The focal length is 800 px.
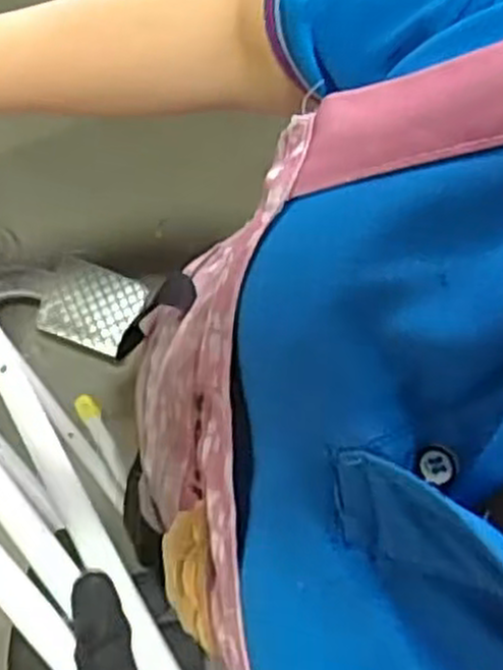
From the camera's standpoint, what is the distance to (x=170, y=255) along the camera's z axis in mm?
1556

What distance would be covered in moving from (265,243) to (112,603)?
190 millimetres

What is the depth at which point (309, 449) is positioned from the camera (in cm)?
25.3

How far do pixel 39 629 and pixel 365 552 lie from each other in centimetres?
20.0

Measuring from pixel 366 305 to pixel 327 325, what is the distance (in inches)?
0.52

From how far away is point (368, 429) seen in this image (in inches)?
9.54

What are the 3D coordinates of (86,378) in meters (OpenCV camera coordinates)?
(-0.292, 0.069, 1.439)

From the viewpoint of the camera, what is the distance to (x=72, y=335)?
4.250ft

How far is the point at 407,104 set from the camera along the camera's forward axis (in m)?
0.25

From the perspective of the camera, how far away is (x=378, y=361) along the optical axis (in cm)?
24.2

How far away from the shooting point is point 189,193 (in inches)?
58.56

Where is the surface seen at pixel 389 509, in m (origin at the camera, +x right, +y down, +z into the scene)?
(0.036, 0.044, 0.239)

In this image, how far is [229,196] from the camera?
150.2 cm

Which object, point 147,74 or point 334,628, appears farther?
point 147,74

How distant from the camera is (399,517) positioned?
23.7 centimetres

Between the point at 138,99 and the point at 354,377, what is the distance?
0.708 ft

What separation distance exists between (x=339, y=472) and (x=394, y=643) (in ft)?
0.14

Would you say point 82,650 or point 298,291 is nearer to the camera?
point 298,291

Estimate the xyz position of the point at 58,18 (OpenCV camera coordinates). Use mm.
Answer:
(-94, -154, 364)

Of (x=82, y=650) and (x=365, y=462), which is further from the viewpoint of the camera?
(x=82, y=650)
